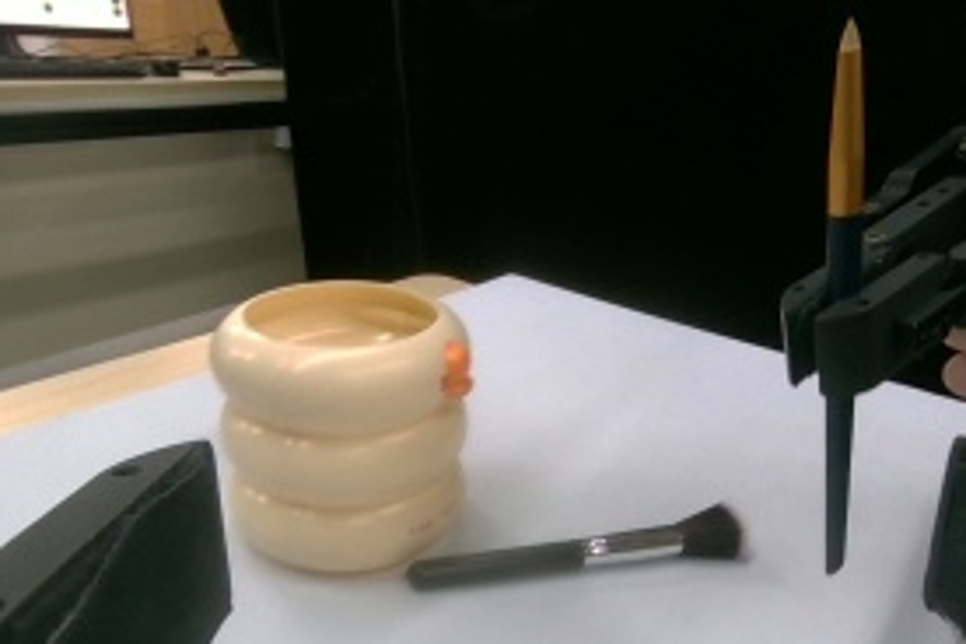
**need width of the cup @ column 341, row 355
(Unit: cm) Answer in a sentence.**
To fit around the cup @ column 341, row 355, the fingers should spread 9.6 centimeters.

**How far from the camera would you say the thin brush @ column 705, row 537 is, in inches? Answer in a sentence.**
Along the camera's viewing axis, the thin brush @ column 705, row 537 is 13.1 inches out.

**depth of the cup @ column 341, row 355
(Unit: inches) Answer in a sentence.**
Relative to the camera, the cup @ column 341, row 355 sits at a depth of 10.7 inches.

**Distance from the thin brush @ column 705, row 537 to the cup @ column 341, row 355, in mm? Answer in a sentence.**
The direct distance between the cup @ column 341, row 355 and the thin brush @ column 705, row 537 works out to 176 millimeters.

